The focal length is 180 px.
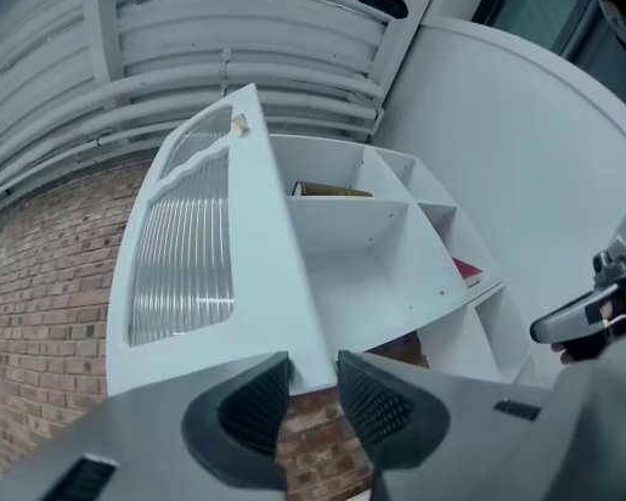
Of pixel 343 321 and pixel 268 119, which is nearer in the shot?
pixel 343 321

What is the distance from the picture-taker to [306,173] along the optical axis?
0.695 m

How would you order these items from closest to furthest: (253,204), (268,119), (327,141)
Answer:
(253,204), (327,141), (268,119)

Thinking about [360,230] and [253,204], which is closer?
[253,204]

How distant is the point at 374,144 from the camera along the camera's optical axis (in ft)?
4.655

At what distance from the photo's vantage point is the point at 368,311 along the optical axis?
55.2cm

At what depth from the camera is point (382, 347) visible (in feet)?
1.822

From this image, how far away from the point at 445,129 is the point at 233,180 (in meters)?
1.222

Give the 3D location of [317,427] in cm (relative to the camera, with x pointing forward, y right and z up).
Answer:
(38.2, 1.5, -49.2)

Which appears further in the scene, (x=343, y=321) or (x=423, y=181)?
(x=423, y=181)

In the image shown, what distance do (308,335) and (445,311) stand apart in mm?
369

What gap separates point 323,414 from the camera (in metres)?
0.407

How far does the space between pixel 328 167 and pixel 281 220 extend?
0.639 metres

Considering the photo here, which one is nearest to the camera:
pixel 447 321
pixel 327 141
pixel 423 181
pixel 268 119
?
pixel 447 321

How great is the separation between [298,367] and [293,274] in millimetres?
64

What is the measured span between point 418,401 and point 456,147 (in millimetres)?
1210

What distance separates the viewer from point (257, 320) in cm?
12.1

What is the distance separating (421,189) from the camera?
29.40 inches

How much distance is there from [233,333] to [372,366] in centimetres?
9.6

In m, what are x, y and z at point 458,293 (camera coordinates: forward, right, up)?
(0.384, 0.367, -0.103)

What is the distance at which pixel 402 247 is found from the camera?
0.555 m

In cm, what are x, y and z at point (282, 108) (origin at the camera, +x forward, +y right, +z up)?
(101.2, -18.8, 90.2)

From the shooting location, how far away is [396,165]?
762mm
